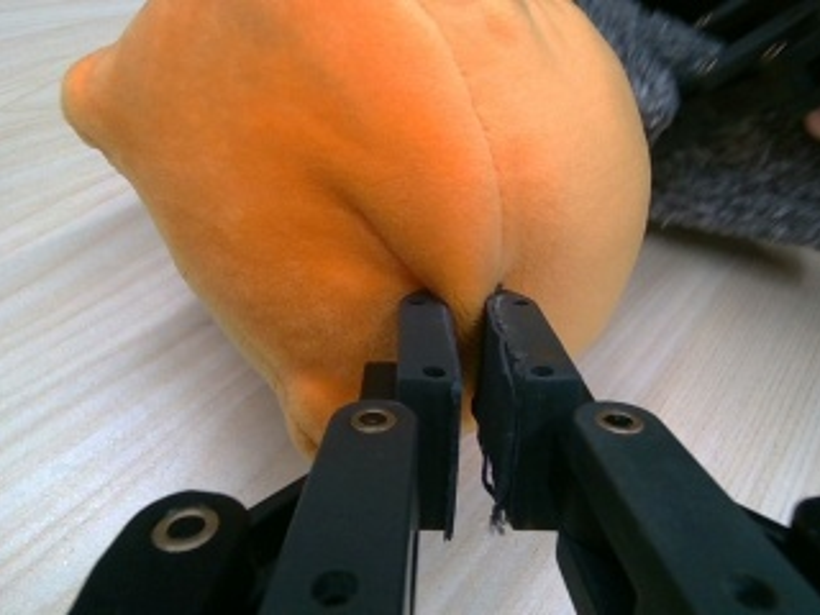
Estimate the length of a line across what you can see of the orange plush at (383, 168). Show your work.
True size: about 10.5 cm
Endpoints: (169, 250), (622, 78)
Size in the image = sqrt((622 - 169)^2 + (250 - 78)^2) = 485 px
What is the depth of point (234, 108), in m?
0.096
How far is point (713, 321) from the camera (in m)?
0.208
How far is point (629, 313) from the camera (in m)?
0.203
